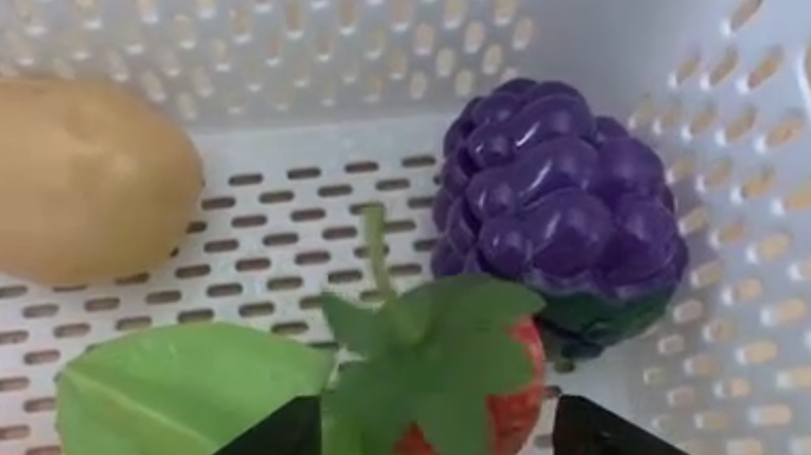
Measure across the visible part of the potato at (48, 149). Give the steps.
Physical size ≈ 4.3 cm
Endpoints: (48, 77), (48, 284)
Size in pixels = 284 - 77 = 207 px
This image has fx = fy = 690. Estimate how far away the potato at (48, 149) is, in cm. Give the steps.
Depth = focal length * physical size / size in pixels = 690 * 4.3 / 207 = 14.3 cm
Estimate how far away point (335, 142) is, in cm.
17.3
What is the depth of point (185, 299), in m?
0.16
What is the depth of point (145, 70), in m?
0.15
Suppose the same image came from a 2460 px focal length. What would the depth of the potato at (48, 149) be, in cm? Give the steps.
Depth = focal length * physical size / size in pixels = 2460 * 4.3 / 207 = 51.1 cm
